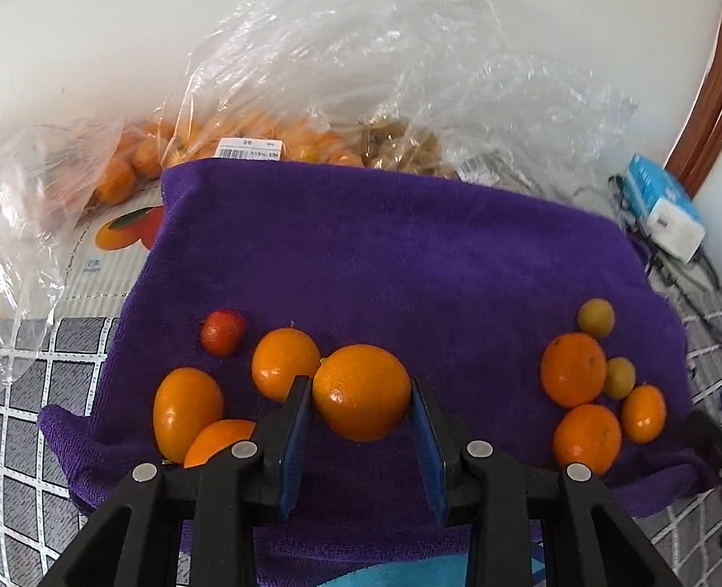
Given the spot at (195, 111) and the spot at (419, 315), return the one closer to the camera.
Answer: The spot at (419, 315).
Guess how far the spot at (140, 324) is from the lens.
Answer: 0.133 m.
From the spot at (195, 111), how far is the spot at (547, 287)?
Answer: 0.303 m.
Work out how far the spot at (585, 348) is from the camera's viewpoint.
Answer: 0.148 m.
Find the difference in distance from the camera, the spot at (547, 287) versus the spot at (243, 478).
Answer: 0.143 m.
How far does the spot at (633, 376) lie from the point of view of this shot?
Answer: 0.151 m.
